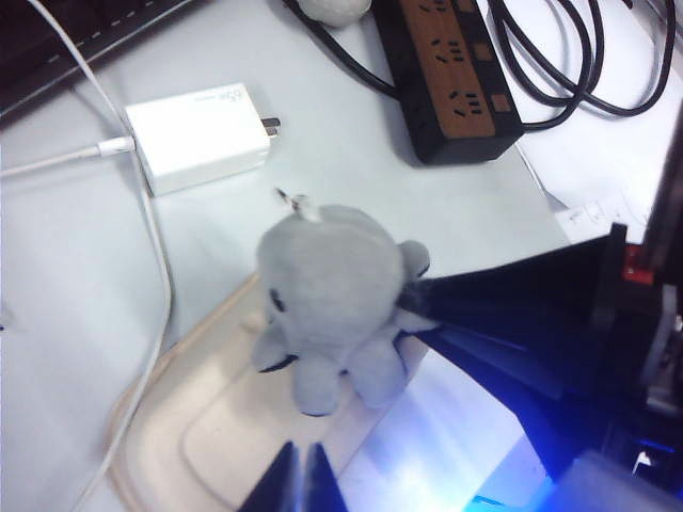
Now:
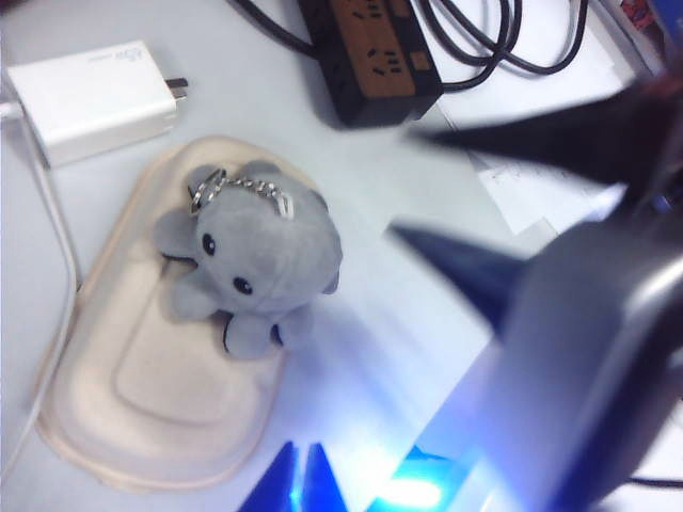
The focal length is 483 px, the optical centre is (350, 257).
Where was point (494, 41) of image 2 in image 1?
[575, 82]
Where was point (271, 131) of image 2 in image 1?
[352, 168]
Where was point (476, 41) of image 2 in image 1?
[557, 82]
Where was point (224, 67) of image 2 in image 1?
[312, 107]
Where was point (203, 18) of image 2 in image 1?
[295, 62]
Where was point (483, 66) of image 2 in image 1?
[564, 107]
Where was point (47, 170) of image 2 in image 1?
[151, 198]
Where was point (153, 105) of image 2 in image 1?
[248, 142]
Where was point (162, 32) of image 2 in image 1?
[259, 75]
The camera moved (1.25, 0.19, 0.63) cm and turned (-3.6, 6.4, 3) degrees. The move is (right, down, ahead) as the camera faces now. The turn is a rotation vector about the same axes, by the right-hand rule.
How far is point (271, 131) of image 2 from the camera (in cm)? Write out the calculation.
Match in image 1: (352, 168)
Lens distortion: small
Corrected for the turn = (352, 168) rotated by (3.6, -6.4, -3) degrees = (292, 137)
Disparity in x = 292 - 271 = 21 px
Pixels from centre = 292 - 350 = -58 px
Depth = (focal length * move right - pixels from centre * move ahead) / disparity = (483 * 1.25 - (-58) * 0.63) / 21 = (603.75 - (-36.54)) / 21 = 640.29 / 21 = 30.5 cm
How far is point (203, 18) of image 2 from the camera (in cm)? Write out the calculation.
Match in image 1: (295, 62)
Lens distortion: small
Corrected for the turn = (295, 62) rotated by (3.6, -6.4, -3) degrees = (225, 26)
Disparity in x = 225 - 203 = 22 px
Pixels from centre = 225 - 350 = -125 px
Depth = (focal length * move right - pixels from centre * move ahead) / disparity = (483 * 1.25 - (-125) * 0.63) / 22 = (603.75 - (-78.75)) / 22 = 682.5 / 22 = 31.0 cm
